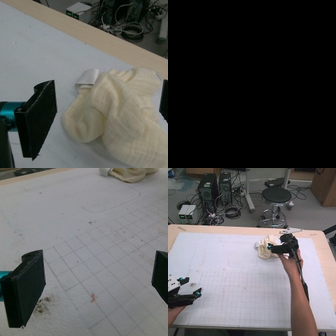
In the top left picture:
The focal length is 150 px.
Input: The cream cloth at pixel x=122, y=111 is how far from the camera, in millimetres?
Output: 157 mm
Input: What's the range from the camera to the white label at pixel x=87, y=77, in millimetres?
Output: 240 mm
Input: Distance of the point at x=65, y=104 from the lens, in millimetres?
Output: 238 mm
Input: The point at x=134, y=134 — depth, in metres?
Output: 0.161 m
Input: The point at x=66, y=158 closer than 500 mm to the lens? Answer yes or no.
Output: yes
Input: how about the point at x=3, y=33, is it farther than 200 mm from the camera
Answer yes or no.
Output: yes
